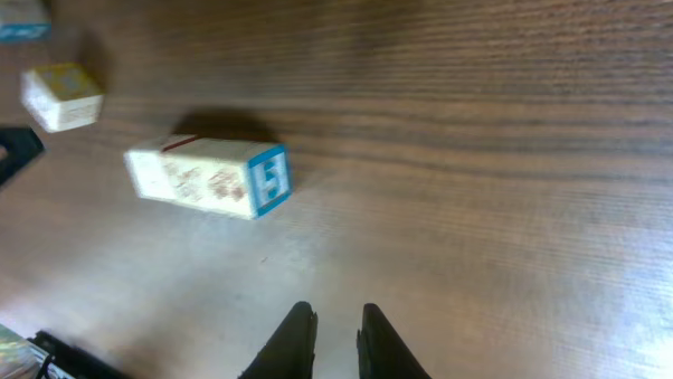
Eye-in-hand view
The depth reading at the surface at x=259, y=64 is 0.18 m.
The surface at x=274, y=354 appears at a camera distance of 0.07 m.
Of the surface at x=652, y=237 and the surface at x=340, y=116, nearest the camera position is the surface at x=652, y=237.
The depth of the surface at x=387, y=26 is 0.14 m.
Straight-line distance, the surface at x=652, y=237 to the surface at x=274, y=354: 0.14 m.
